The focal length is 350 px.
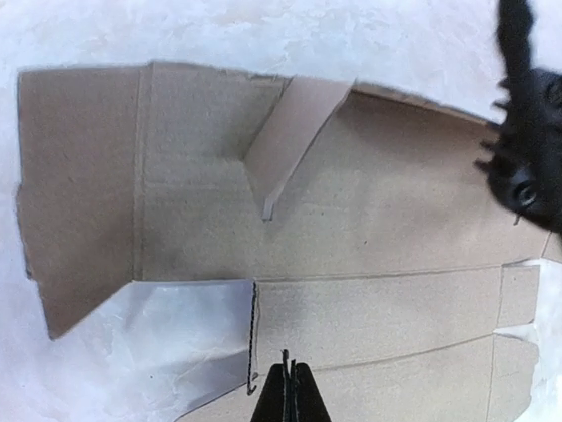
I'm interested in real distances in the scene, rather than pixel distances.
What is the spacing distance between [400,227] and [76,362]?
20.2 cm

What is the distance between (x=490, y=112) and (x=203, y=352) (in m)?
0.268

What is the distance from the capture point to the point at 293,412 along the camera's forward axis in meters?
0.072

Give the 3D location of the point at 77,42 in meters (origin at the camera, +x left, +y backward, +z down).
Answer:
(0.132, -0.185, -0.108)

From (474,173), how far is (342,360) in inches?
5.62

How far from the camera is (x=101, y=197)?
173mm

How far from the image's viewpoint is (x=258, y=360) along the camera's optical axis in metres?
0.181

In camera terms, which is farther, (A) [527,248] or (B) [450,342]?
(A) [527,248]

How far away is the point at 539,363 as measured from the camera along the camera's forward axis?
8.69 inches

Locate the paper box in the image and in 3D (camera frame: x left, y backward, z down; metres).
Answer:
(385,211), at (-0.060, -0.200, 0.000)

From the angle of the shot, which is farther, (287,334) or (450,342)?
(450,342)

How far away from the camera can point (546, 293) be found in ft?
0.757

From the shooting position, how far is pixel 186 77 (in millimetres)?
189

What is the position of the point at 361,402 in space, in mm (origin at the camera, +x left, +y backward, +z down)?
(-48, -189, 116)

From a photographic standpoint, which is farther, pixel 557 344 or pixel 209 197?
pixel 557 344

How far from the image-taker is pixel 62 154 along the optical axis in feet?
0.564

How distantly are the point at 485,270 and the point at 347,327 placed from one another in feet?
0.371

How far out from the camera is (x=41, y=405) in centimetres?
15.0
